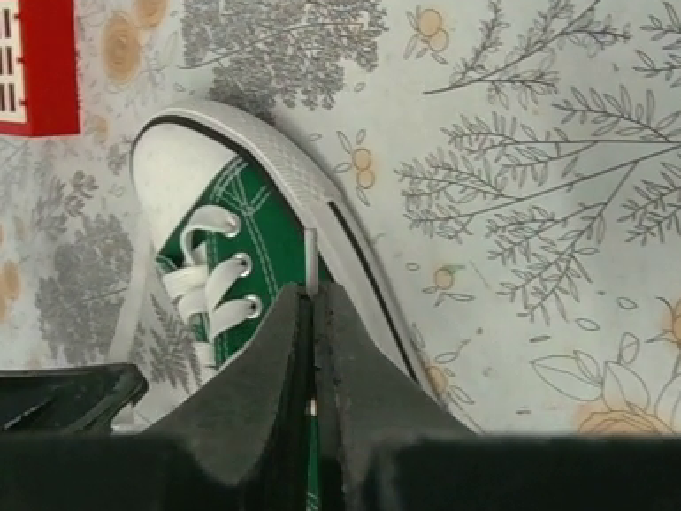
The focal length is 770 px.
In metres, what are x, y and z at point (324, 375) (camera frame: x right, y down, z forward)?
(-0.002, 0.015, 0.099)

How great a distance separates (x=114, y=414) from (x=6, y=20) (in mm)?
244

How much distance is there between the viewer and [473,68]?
10.39 inches

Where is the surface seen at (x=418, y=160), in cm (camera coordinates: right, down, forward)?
(2.9, -3.6, 28.7)

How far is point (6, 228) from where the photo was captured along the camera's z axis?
56.0 centimetres

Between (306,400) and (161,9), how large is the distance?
1.091 ft

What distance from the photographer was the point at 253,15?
1.102ft

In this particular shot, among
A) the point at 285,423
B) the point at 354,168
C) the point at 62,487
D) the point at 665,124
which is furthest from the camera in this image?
the point at 354,168

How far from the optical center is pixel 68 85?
449mm

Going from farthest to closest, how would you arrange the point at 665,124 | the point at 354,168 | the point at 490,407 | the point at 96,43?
the point at 96,43
the point at 354,168
the point at 490,407
the point at 665,124

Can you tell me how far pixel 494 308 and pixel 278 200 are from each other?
9.4cm

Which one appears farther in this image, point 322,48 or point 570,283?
point 322,48

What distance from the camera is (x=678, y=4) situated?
214mm

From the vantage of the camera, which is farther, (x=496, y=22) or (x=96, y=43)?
(x=96, y=43)

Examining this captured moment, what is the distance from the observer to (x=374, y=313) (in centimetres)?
29.3

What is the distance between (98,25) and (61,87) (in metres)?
0.05

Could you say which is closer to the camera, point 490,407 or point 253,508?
point 253,508

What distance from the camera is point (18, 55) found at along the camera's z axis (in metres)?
0.43

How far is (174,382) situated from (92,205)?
12.2 centimetres

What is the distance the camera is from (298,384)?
97mm

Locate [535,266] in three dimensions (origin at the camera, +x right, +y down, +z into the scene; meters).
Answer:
(0.065, 0.003, 0.261)

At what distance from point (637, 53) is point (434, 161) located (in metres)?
0.08

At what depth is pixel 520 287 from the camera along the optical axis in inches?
10.47
